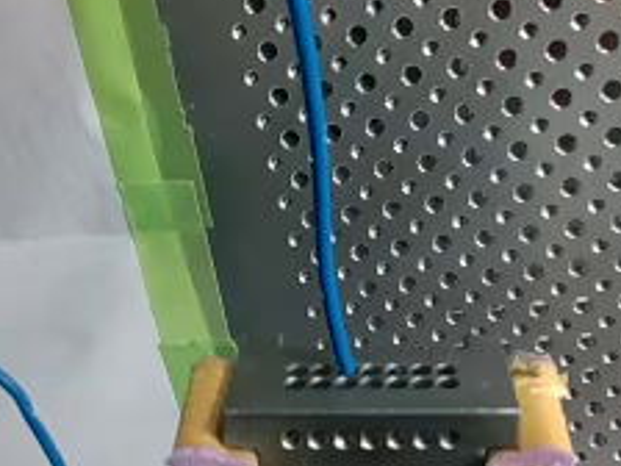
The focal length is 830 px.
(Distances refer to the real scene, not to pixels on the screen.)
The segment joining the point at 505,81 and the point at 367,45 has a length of 6.0 cm.
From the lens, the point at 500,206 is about 37.3 cm away.
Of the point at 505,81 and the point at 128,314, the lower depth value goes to the point at 505,81.
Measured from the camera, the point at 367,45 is 35.4 cm away.
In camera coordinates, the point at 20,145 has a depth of 41.7 cm.
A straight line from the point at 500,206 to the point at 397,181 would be 4.8 cm long.
